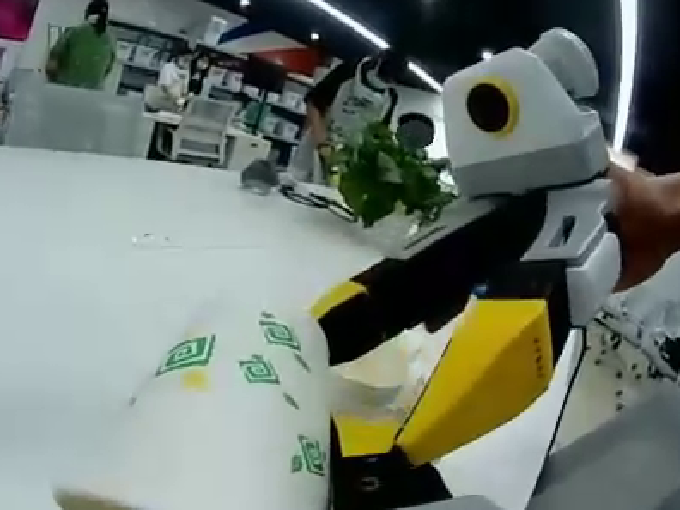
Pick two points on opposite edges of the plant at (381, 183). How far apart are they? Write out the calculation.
True span ≈ 23.5 cm
Edge pixels: (347, 205), (425, 157)
Span in pixels = √((425 − 347)² + (205 − 157)²) = 92 px
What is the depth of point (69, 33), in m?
1.58
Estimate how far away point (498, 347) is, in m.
0.08
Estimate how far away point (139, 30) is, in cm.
408.2
